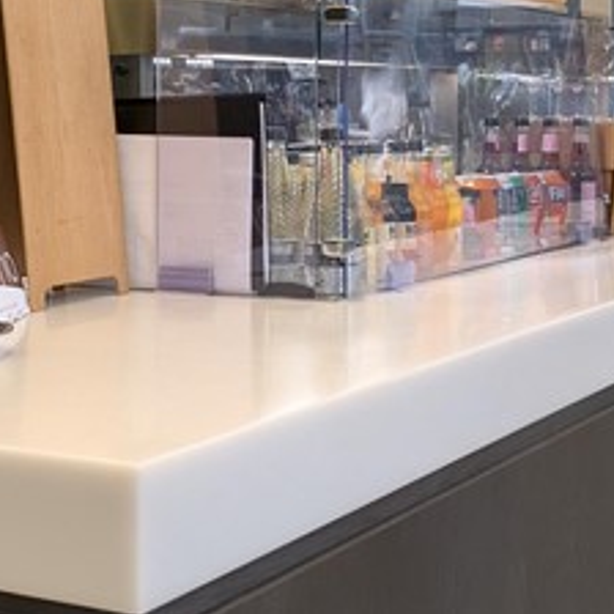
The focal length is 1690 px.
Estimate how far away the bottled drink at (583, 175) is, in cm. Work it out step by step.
Endpoints: (580, 121), (587, 242)
Physical span ≈ 18.9 cm
Span in pixels = √((587 − 580)² + (242 − 121)²) = 121 px
Distance = focal length × physical span / span in pixels = 1690 × 18.9 / 121 = 264.0 cm
